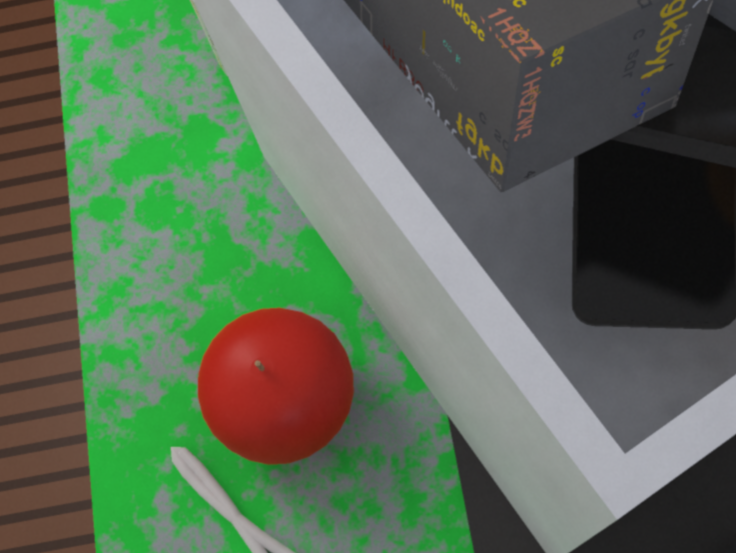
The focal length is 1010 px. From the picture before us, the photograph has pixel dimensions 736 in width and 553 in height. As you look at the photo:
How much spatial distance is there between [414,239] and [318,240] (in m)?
0.246

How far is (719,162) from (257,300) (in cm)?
26.4

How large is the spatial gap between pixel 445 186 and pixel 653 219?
0.125 meters

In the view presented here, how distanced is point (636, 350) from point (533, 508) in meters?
0.122

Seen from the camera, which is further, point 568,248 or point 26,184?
point 26,184

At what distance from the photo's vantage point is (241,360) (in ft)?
1.483

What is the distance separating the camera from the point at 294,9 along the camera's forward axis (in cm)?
43.9

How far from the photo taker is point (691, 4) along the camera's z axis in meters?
0.312

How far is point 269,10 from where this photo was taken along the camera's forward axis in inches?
12.87

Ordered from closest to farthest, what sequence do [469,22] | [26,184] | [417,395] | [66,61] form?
1. [469,22]
2. [417,395]
3. [66,61]
4. [26,184]

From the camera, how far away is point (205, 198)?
1.817ft

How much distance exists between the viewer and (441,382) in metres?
0.439

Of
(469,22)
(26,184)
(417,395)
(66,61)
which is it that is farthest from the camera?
(26,184)

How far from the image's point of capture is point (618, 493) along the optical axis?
0.879ft

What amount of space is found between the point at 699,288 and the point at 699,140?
0.365 feet

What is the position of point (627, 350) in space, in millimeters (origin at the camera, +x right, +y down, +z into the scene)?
(129, 37, 499)

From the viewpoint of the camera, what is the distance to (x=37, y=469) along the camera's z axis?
1348 millimetres

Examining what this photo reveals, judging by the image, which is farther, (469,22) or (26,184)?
(26,184)

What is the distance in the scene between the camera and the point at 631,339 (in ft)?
1.643

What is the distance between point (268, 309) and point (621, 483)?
241 mm

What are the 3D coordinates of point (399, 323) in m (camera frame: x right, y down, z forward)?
(0.014, 0.021, 0.448)

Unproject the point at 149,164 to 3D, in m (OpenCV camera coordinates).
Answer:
(-0.122, -0.062, 0.564)

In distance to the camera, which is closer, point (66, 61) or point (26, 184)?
point (66, 61)
